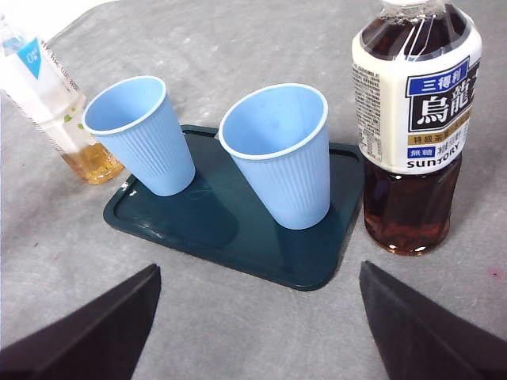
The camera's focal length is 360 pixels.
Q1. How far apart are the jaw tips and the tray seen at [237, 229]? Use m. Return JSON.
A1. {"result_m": 0.216}

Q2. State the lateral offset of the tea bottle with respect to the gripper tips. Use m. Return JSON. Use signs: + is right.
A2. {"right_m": 0.079}

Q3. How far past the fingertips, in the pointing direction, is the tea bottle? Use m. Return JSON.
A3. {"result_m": 0.083}

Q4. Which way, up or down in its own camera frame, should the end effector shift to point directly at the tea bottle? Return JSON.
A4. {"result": "up"}

